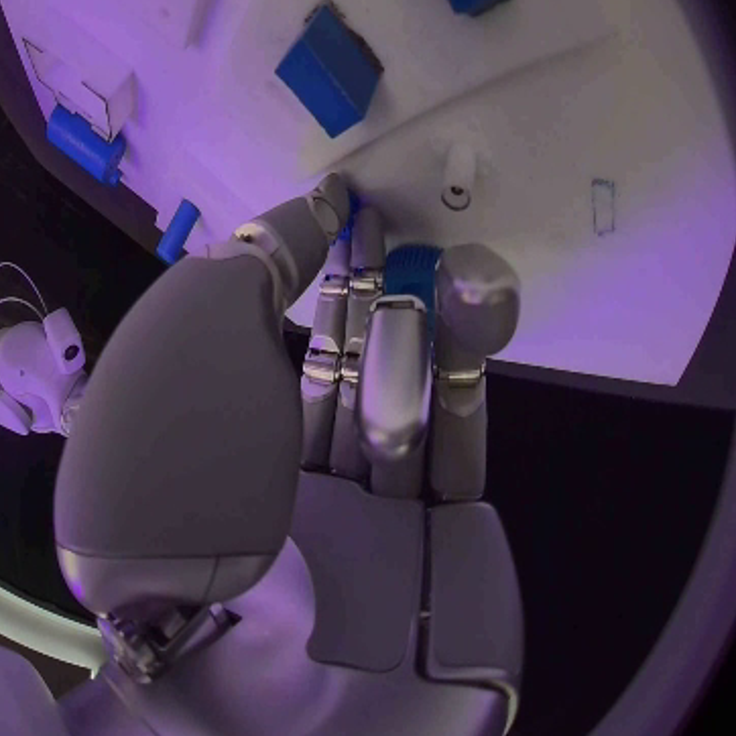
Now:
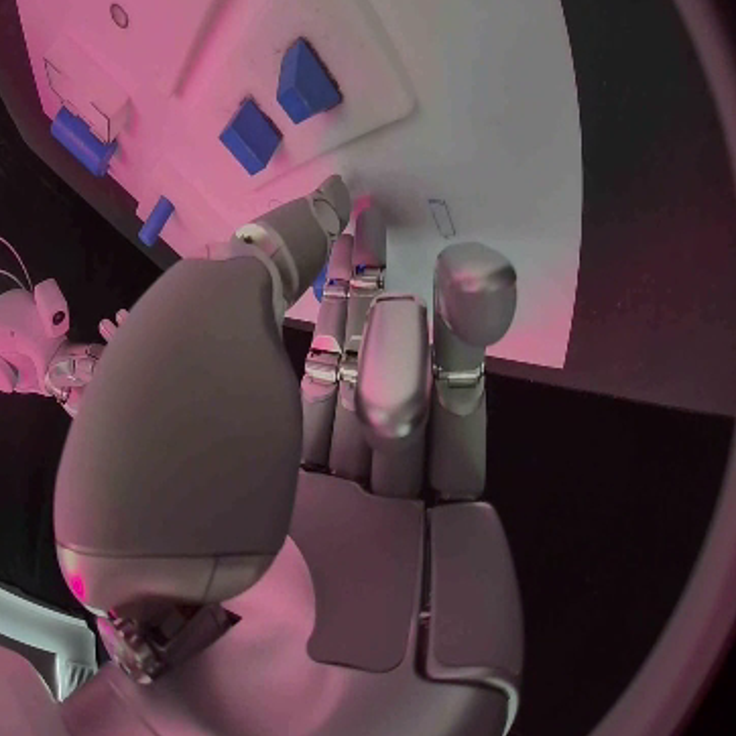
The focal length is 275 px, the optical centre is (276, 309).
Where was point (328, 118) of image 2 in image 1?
[476, 33]
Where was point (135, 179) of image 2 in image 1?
[150, 183]
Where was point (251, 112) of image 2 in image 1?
[332, 25]
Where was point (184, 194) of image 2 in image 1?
[210, 192]
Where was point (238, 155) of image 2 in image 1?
[314, 103]
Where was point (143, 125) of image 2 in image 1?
[153, 106]
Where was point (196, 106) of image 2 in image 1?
[226, 54]
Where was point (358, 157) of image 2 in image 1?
[503, 109]
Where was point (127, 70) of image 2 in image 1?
[124, 27]
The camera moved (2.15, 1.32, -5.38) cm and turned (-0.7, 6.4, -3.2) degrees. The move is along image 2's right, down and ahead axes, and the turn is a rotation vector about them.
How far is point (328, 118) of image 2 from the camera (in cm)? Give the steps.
Same point in image 1: (476, 33)
Lens distortion: too large to triangulate
Depth by eye: about 9.6 cm
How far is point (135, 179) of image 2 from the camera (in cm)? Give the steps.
Same point in image 1: (150, 183)
Lens distortion: too large to triangulate
Depth by eye: about 26.6 cm
